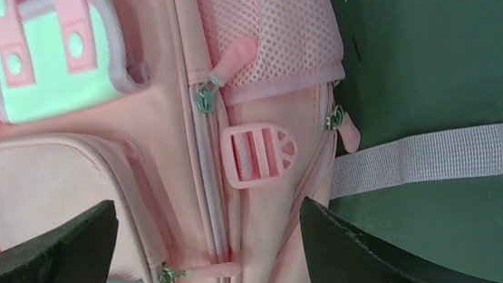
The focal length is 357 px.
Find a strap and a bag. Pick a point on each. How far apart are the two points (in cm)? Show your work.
Strap: pixel (422, 160), depth ≈ 20.0 cm
Bag: pixel (110, 191), depth ≈ 18.4 cm
Difference in the image plane ≈ 17.3 cm
Depth difference = 20.0 - 18.4 = 1.6 cm
Distance = sqrt(difference in the image plane^2 + depth difference^2) = sqrt(17.3^2 + 1.6^2) = 17.4 cm
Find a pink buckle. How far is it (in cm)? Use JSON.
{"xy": [260, 154], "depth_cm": 17.8}
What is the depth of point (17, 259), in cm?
8.4
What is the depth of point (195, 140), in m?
0.18
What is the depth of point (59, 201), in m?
0.21
